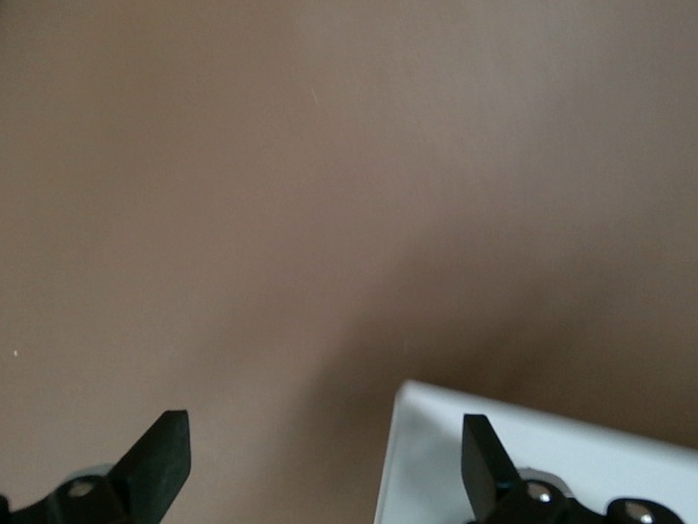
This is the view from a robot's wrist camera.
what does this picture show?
a close view of a plain brownish surface with the corner of a flat white object at the bottom right and two black gripper fingers at the bottom edge.

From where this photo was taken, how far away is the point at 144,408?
354 millimetres

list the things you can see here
brown surface, white flat-sided object, black gripper fingers

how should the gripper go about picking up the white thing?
move over it first, then grip its edges gently

